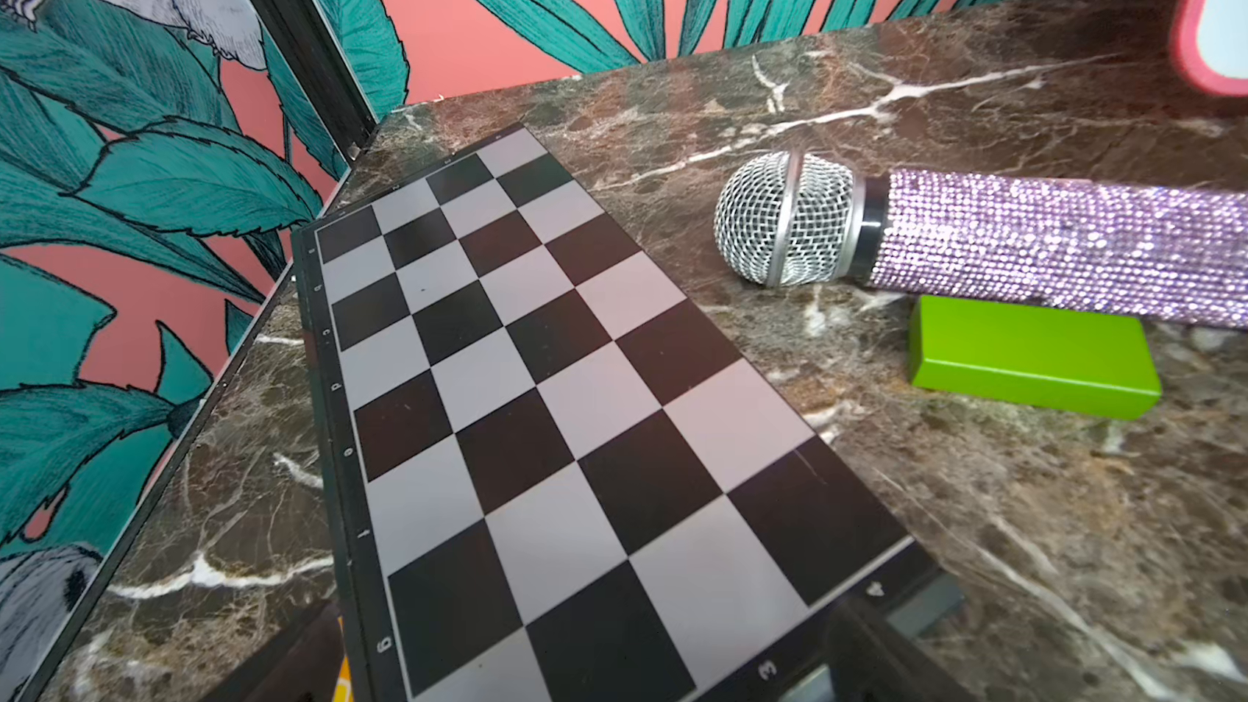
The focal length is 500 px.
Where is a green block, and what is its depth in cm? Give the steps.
Location: (1067, 360)
Opposite edges: (1030, 404), (1041, 308)
Size in pixels = sqrt((1041 - 1030)^2 + (404 - 308)^2) = 97 px
Real size ≈ 3.1 cm
Distance from the camera = focal length * real size / size in pixels = 500 * 3.1 / 97 = 16.0 cm
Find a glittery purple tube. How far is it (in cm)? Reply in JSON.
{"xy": [1135, 247], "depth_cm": 15.1}
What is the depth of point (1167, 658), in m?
0.120
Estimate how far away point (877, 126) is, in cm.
26.3
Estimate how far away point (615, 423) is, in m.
0.158
